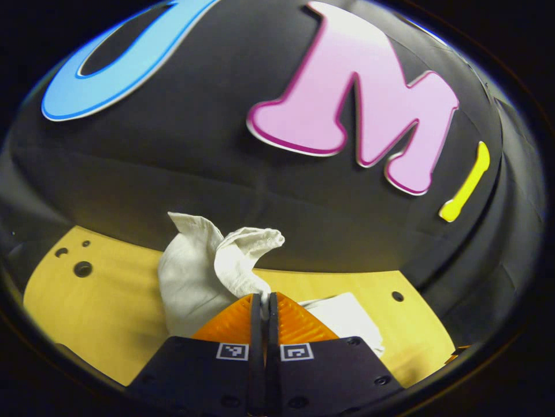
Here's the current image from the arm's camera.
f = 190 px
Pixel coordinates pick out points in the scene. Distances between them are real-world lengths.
1. Q: distance between pixel <348, 98> and pixel <302, 345>?
Around 25.1 centimeters.
2. Q: distance between pixel <393, 298> and pixel <147, 244>?
Around 68.7 centimeters.
3. Q: distance between pixel <289, 286> and pixel <284, 346>?
Around 33.0 centimeters.
4. Tell me how far into the scene pixel <393, 298> sits, measured from the camera.
Around 42.2 centimeters.
5. Which has the larger depth value, pixel <289, 286> or pixel <348, 98>?
Pixel <289, 286>.
6. In this photo, does pixel <147, 244> lie less than 17 centimeters from the point the shot was taken from? Answer yes or no.
No.
7. As seen in the photo, which lies farther from the camera: pixel <221, 126> or pixel <284, 346>?
Pixel <221, 126>.
